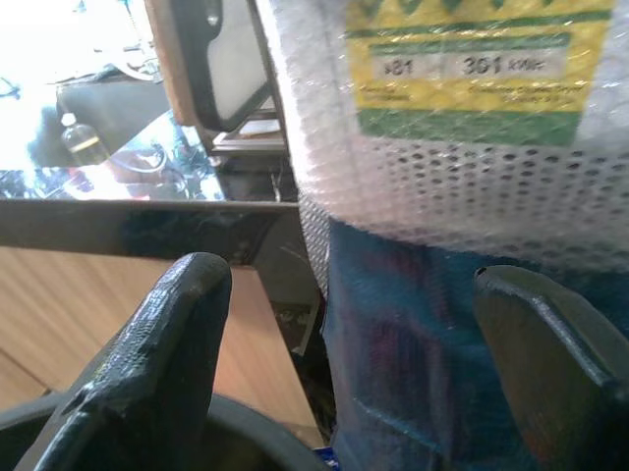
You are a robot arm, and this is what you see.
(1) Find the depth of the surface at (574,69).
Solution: The surface at (574,69) sits about 12.5 centimetres away.
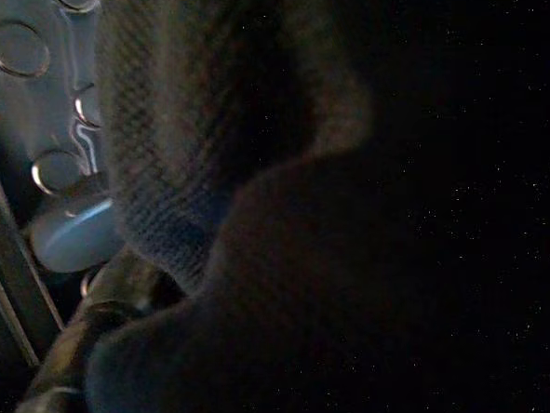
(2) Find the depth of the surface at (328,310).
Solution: The surface at (328,310) sits about 5.9 centimetres away.
